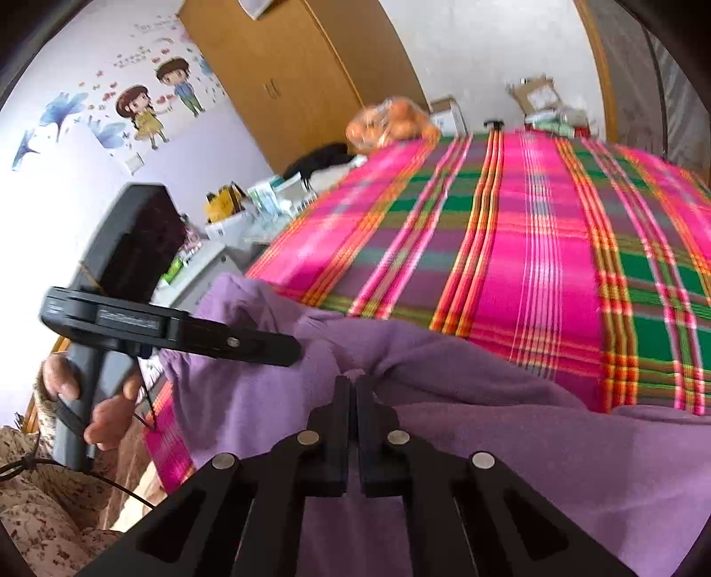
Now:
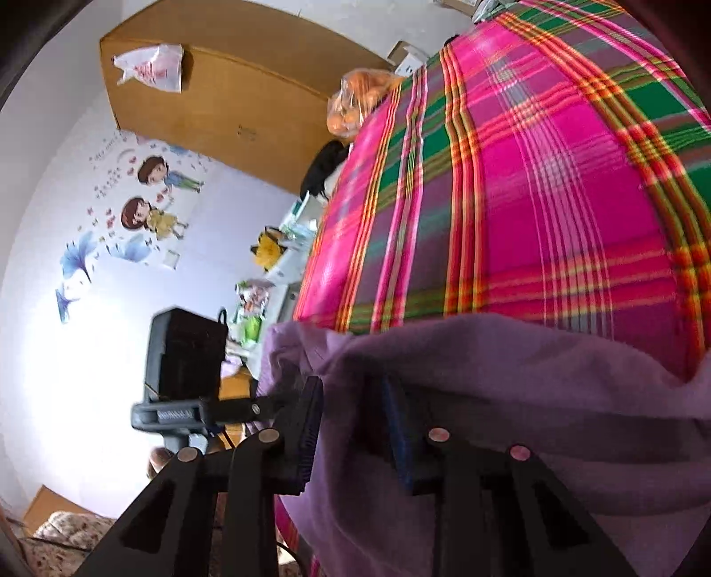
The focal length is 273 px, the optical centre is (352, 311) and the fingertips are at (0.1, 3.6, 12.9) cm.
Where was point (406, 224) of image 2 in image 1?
[408, 251]
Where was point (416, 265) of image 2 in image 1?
[409, 286]
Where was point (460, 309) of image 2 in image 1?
[444, 331]
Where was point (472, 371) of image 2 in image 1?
[444, 376]
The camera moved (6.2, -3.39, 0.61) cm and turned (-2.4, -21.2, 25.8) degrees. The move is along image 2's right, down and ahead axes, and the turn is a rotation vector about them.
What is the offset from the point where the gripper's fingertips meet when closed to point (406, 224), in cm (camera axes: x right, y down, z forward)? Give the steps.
Same point in image 1: (408, 251)
Lens distortion: small
With the camera's turn undone = (408, 251) rotated by (2.4, 21.2, -25.8) degrees = (483, 184)
Shift in x = 483 - 406 = 77 px
Pixels from centre = 483 - 352 = 131 px
Depth = (focal length × move right - pixels from centre × move ahead) / shift = (273 × 6.2 - 131 × 0.61) / 77 = (1692.6 - 79.91) / 77 = 1612.69 / 77 = 20.9 cm
Right of the camera ≈ 4.4 cm
Down from the camera ≈ -7.0 cm
Offset = (right, down, depth) - fingertips = (4.4, -7.0, 20.9) - (0.1, 3.6, 12.9) = (4.3, -10.6, 8.0) cm
Between the fingers? no
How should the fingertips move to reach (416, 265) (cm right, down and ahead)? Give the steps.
Same point in image 1: (409, 286)
Lens distortion: small
With the camera's turn undone = (409, 286) rotated by (2.4, 21.2, -25.8) degrees = (502, 219)
Shift in x = 502 - 416 = 86 px
Pixels from centre = 502 - 352 = 150 px
Depth = (focal length × move right - pixels from centre × move ahead) / shift = (273 × 6.2 - 150 × 0.61) / 86 = (1692.6 - 91.5) / 86 = 1601.1 / 86 = 18.6 cm
Right of the camera ≈ 4.5 cm
Down from the camera ≈ -3.2 cm
Offset = (right, down, depth) - fingertips = (4.5, -3.2, 18.6) - (0.1, 3.6, 12.9) = (4.4, -6.8, 5.7) cm
Between the fingers? no
